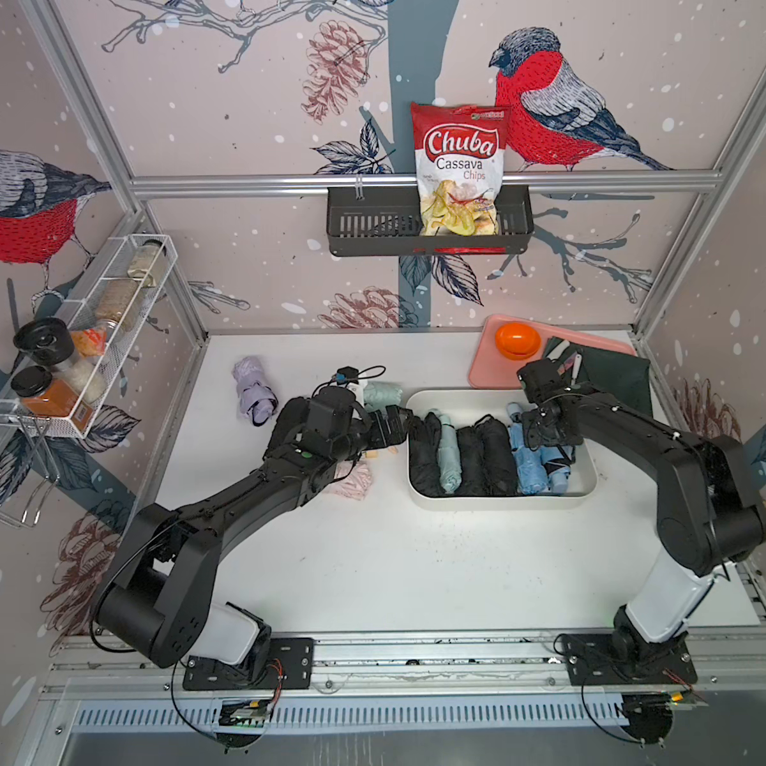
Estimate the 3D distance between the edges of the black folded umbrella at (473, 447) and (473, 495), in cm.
9.6
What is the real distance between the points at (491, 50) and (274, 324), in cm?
80.3
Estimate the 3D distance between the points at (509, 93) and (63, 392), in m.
0.88
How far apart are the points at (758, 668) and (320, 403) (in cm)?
82.1
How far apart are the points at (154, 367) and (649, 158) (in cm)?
123.0
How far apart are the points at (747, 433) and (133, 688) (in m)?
1.19
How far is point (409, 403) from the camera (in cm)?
99.1
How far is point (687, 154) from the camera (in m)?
0.93
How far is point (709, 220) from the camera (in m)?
0.99
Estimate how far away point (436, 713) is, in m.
0.71
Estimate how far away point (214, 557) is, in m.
0.44
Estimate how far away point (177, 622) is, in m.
0.42
